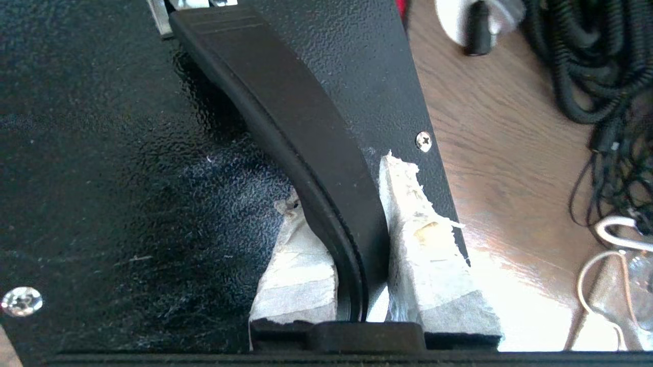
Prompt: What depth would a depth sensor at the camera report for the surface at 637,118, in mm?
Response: 590

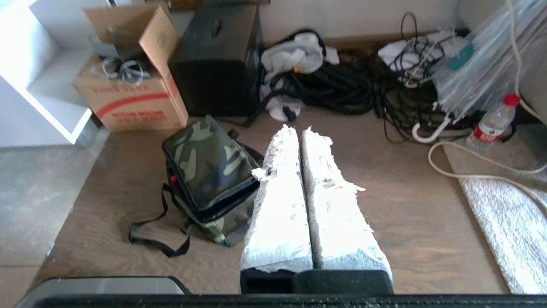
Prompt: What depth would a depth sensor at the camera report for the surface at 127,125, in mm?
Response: 1003

